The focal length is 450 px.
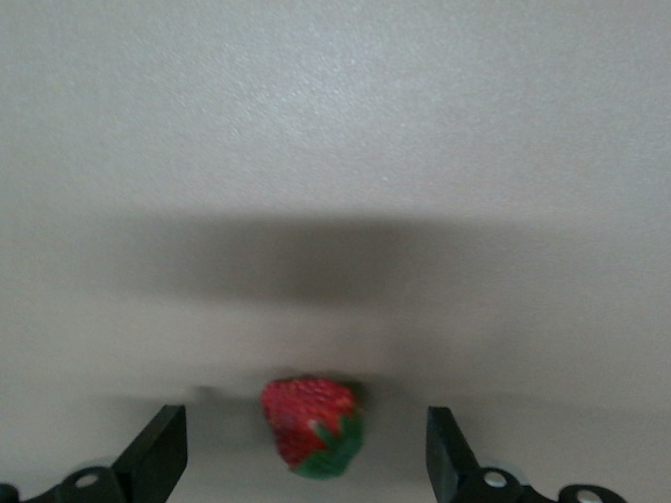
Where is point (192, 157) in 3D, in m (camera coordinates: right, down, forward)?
(-0.048, -0.032, 0.152)

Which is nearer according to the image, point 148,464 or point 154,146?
point 148,464

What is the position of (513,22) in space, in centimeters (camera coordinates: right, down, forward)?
(5.7, -7.4, 14.4)

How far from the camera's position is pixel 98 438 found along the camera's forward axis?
0.559ft

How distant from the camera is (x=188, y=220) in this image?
0.156 metres

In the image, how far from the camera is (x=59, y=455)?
0.564 feet

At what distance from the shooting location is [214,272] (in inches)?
6.25

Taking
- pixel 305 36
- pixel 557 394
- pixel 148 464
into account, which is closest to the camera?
pixel 148 464

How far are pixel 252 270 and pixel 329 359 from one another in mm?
43

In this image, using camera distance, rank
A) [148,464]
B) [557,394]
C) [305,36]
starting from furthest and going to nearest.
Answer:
[557,394] → [305,36] → [148,464]

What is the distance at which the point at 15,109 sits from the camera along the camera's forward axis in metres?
0.149

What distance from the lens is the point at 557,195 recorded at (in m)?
0.153

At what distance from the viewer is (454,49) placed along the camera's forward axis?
14.5 centimetres

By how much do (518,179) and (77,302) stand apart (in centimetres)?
16.1

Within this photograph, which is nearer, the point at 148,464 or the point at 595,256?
the point at 148,464

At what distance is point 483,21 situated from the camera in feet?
0.471

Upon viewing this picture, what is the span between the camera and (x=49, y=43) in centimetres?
14.6

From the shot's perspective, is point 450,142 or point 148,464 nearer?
point 148,464

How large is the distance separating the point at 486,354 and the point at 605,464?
66 mm

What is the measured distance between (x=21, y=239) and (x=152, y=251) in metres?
0.047

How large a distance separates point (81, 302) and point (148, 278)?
2.6cm

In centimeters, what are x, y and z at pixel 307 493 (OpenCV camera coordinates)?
(-1.1, 9.4, 17.4)

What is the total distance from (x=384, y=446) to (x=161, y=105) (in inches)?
5.76
